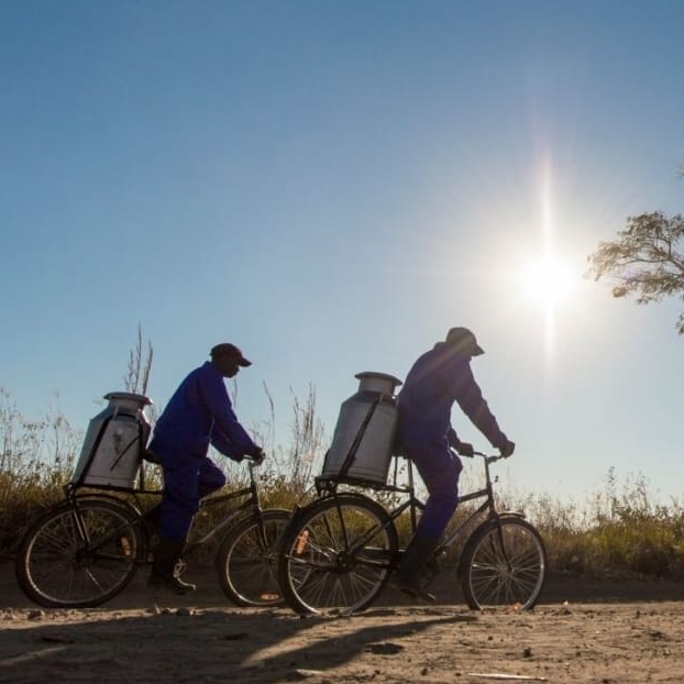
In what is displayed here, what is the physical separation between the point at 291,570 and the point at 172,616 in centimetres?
110

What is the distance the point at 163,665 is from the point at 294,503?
6.80m

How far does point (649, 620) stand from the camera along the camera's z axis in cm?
614

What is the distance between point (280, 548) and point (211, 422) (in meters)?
1.37

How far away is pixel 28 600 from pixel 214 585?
1.70 meters

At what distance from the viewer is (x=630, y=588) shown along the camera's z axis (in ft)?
35.9

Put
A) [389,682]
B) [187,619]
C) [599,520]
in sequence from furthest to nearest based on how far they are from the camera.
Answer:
[599,520] → [187,619] → [389,682]

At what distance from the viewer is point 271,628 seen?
5225 mm

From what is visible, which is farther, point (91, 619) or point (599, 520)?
point (599, 520)

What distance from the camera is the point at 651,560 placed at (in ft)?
39.6

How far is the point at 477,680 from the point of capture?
3.89 metres

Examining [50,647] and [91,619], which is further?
[91,619]

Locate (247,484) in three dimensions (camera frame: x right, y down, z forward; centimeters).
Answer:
(-106, 161, 1080)

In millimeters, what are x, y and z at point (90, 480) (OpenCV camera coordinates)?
(-1896, 1043, 7237)

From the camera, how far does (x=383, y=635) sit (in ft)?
16.5

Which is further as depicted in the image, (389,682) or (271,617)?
(271,617)

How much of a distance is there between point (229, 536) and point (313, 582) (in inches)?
40.6

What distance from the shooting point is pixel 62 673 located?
12.9 ft

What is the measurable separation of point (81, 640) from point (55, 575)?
2542mm

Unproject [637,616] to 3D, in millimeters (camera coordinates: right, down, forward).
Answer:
(2003, 1863, 6439)

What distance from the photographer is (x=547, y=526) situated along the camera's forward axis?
41.8 feet

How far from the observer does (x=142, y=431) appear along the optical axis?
7412mm

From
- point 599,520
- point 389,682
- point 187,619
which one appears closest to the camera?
point 389,682
